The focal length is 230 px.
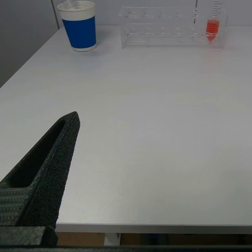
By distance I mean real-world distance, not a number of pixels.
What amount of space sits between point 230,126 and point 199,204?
13.4 centimetres

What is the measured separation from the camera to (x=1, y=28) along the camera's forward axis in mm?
772

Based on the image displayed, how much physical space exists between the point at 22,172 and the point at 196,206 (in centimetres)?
18.2

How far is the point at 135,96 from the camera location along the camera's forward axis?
1.235 ft

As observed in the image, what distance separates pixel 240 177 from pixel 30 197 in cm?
23.0

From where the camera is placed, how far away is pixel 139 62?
0.472m

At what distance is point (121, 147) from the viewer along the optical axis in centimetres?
29.2

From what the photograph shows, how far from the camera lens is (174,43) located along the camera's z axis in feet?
1.743

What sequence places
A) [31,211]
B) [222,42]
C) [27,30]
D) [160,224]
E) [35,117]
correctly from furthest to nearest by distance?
[27,30] → [222,42] → [35,117] → [160,224] → [31,211]

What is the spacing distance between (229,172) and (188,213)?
0.239ft

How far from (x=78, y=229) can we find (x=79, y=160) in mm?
83

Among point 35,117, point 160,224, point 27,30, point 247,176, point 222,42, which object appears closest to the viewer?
point 160,224

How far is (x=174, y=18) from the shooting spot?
521 mm

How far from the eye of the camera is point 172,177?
0.817 ft

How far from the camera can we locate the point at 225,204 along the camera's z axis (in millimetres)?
217

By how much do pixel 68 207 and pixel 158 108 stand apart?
191mm

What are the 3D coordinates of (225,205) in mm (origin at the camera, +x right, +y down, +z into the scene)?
(100, 80, 216)

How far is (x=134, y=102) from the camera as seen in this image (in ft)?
1.195

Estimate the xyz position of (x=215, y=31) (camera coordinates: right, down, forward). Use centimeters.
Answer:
(20.2, -21.3, 48.6)

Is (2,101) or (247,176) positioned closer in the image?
(247,176)

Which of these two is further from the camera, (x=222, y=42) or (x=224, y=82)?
(x=222, y=42)

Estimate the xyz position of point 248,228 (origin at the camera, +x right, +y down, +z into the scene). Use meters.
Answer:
(0.115, 0.096, 0.199)

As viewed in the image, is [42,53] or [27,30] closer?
[42,53]
